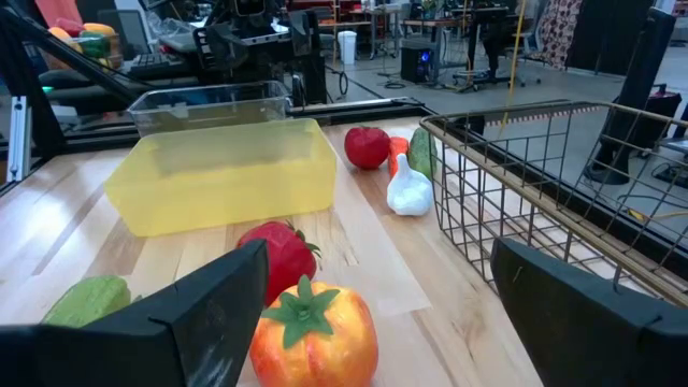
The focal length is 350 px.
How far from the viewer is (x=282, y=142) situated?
57.7cm

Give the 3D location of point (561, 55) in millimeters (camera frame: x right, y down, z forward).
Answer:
(2945, -1925, 4756)

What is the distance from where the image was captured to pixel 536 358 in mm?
86

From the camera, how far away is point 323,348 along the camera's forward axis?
19.4cm

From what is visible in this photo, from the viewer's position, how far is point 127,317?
6.1 cm

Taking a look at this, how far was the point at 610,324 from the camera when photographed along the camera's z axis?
64 mm

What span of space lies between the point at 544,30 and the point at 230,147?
18.137 ft

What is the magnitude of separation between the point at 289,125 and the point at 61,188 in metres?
0.356

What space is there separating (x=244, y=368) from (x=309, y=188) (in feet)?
0.726

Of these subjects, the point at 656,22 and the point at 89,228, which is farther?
the point at 656,22

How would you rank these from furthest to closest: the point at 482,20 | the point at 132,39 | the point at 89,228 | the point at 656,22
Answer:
the point at 482,20
the point at 656,22
the point at 132,39
the point at 89,228

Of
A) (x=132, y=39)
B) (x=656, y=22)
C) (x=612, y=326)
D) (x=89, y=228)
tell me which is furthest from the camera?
(x=656, y=22)

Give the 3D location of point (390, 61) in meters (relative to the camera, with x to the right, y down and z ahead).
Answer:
(0.569, -1.745, 4.555)

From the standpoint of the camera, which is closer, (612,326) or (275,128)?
(612,326)

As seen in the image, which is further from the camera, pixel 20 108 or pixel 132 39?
pixel 132 39

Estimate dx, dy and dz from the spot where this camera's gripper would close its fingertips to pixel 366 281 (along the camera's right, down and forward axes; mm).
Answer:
(6, 58, 204)

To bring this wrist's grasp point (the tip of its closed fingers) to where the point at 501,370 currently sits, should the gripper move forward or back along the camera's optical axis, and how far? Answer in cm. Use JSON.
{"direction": "forward", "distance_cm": 12.6}

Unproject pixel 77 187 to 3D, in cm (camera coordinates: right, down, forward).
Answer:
(-40.9, -1.2, 52.5)

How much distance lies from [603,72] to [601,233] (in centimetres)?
575.7

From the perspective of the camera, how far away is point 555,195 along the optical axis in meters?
0.437

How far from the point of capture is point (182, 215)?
39.5cm

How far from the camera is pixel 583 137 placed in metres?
3.259

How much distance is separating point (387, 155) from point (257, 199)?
214mm

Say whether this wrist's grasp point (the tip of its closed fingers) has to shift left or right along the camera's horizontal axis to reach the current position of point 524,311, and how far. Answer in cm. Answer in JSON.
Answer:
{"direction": "right", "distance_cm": 3.5}

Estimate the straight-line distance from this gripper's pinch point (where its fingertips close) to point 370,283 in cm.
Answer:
21.0

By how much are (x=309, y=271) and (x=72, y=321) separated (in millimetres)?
165

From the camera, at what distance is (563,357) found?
76mm
